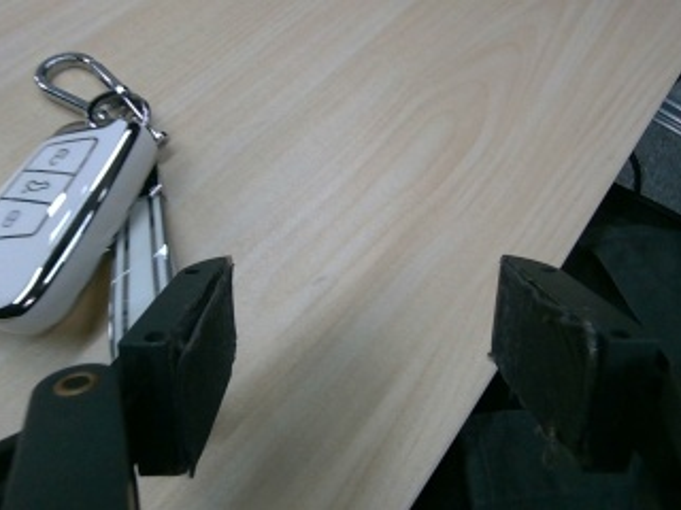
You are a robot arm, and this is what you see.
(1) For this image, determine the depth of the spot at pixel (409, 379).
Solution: 13.5 cm
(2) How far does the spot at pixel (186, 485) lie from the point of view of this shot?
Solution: 11.7 cm
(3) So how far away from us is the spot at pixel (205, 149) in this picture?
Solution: 16.1 cm
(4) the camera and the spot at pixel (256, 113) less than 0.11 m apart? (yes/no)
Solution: No
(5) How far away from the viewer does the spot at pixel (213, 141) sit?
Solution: 16.3 cm
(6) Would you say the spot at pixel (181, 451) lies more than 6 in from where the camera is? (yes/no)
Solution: No
